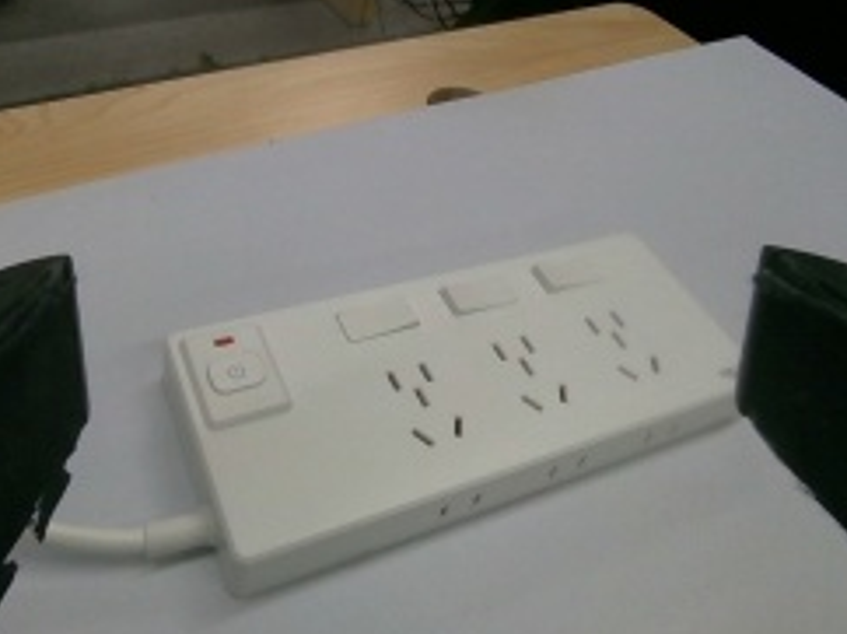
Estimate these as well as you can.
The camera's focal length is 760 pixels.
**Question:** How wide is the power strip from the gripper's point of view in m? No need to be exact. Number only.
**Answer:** 0.09

